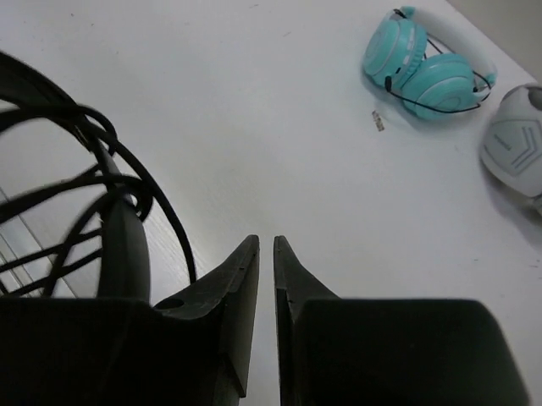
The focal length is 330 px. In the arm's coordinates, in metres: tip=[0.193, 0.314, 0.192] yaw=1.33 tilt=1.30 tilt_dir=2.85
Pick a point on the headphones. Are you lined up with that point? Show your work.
Headphones: pixel (441, 85)
Going straight down, the gripper lands at: (238, 299)
Offset right in the image ≈ 0.220 m
Offset up in the image ≈ 0.241 m
Image right, in the arm's axes = (cos(yaw), sin(yaw)) = (cos(1.33), sin(1.33)) = (0.238, 0.971)
Image up, in the arm's axes = (-sin(yaw), cos(yaw)) = (-0.971, 0.238)
Move = offset right × image right + offset up × image up = 0.220 × (0.238, 0.971) + 0.241 × (-0.971, 0.238) = (-0.182, 0.271) m
Goal = tip + move = (0.193, 0.314) + (-0.182, 0.271) = (0.011, 0.585) m
Length of the move = √((-0.182)² + 0.271²) = 0.326 m
Lined up (within 0.02 m)? 0.326 ≥ 0.02, so no
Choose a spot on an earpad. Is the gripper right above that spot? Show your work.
Earpad: pixel (395, 48)
Going straight down, the gripper lands at: (238, 299)
Offset right in the image ≈ 0.167 m
Offset up in the image ≈ 0.285 m
Image right, in the arm's axes = (cos(yaw), sin(yaw)) = (cos(1.33), sin(1.33)) = (0.238, 0.971)
Image up, in the arm's axes = (-sin(yaw), cos(yaw)) = (-0.971, 0.238)
Move = offset right × image right + offset up × image up = 0.167 × (0.238, 0.971) + 0.285 × (-0.971, 0.238) = (-0.237, 0.230) m
Goal = tip + move = (0.193, 0.314) + (-0.237, 0.230) = (-0.044, 0.544) m
Length of the move = √((-0.237)² + 0.230²) = 0.330 m
Lined up (within 0.02 m)? 0.330 ≥ 0.02, so no
